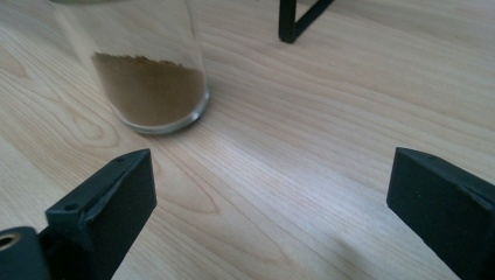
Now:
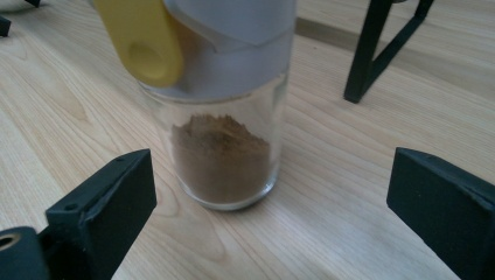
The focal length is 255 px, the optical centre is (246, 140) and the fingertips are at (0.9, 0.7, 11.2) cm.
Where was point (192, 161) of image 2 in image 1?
[117, 80]
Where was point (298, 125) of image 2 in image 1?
[233, 64]
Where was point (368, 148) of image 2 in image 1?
[299, 79]
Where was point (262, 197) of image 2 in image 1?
[193, 121]
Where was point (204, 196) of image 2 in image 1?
[135, 119]
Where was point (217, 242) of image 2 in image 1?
[153, 161]
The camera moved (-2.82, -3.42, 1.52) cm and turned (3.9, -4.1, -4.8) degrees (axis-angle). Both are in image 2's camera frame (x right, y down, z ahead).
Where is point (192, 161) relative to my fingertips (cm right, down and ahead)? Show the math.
Same point in image 1: (117, 80)
Lens distortion: small
Corrected for the turn = (117, 80) rotated by (-3.9, 4.1, 4.8) degrees = (145, 90)
Disparity in y = 90 - 161 = -71 px
Pixels from centre = 90 - 140 = -50 px
Depth = (focal length * move down - pixels from centre * move ahead) / disparity = (255 * (-3.42) - (-50) * 1.52) / (-71) = (-872.1 - (-76)) / (-71) = -796.1 / (-71) = 11.2 cm
Right of the camera = (x - centre x) * depth / focal length = (192 - 246) * 11.2 / 255 = -2.4 cm
Down from the camera = (y - centre y) * depth / focal length = (161 - 140) * 11.2 / 255 = 0.9 cm
Offset = (right, down, depth) - fingertips = (-2.4, 0.9, 11.2) - (0.9, 0.7, 11.2) = (-3.3, 0.2, 0.0) cm
If I closed now, would that point be between the fingertips? maybe
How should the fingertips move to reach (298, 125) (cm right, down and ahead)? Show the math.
Same point in image 1: (233, 64)
Lens distortion: small
Corrected for the turn = (233, 64) rotated by (-3.9, 4.1, 4.8) degrees = (257, 83)
Disparity in y = 83 - 125 = -42 px
Pixels from centre = 83 - 140 = -57 px
Depth = (focal length * move down - pixels from centre * move ahead) / disparity = (255 * (-3.42) - (-57) * 1.52) / (-42) = (-872.1 - (-86.64)) / (-42) = -785.46 / (-42) = 18.7 cm
Right of the camera = (x - centre x) * depth / focal length = (298 - 246) * 18.7 / 255 = 3.8 cm
Down from the camera = (y - centre y) * depth / focal length = (125 - 140) * 18.7 / 255 = -1.1 cm
Offset = (right, down, depth) - fingertips = (3.8, -1.1, 18.7) - (0.9, 0.7, 11.2) = (2.9, -1.8, 7.5) cm
If I closed now, would that point be between the fingertips? no
